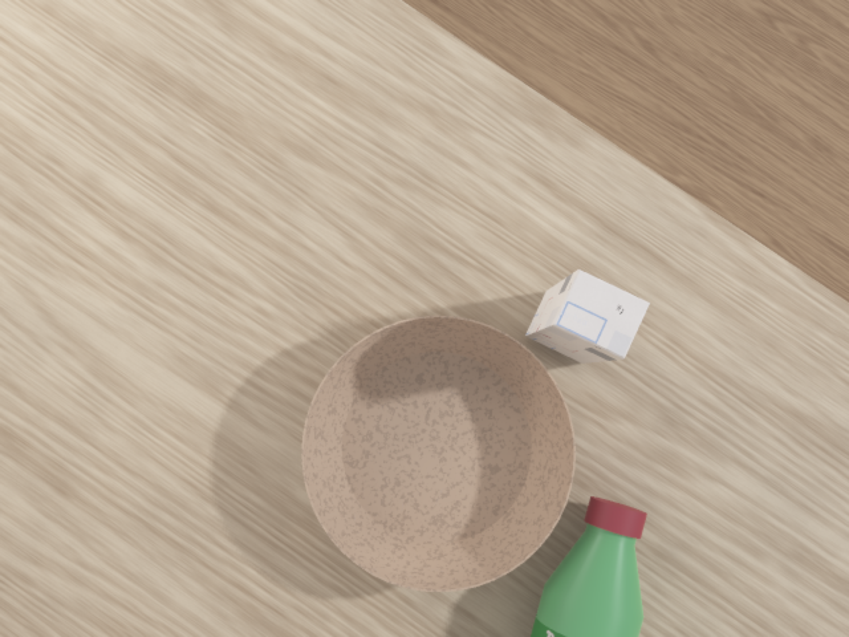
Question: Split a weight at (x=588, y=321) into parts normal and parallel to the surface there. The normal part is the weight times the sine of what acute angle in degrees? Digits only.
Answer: 90

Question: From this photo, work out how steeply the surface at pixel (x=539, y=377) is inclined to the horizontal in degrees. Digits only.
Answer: 70

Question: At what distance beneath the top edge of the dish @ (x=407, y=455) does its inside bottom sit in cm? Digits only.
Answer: 4

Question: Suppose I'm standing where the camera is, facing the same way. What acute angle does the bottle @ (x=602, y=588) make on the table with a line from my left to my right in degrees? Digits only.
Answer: 74

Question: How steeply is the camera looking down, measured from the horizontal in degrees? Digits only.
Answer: 86

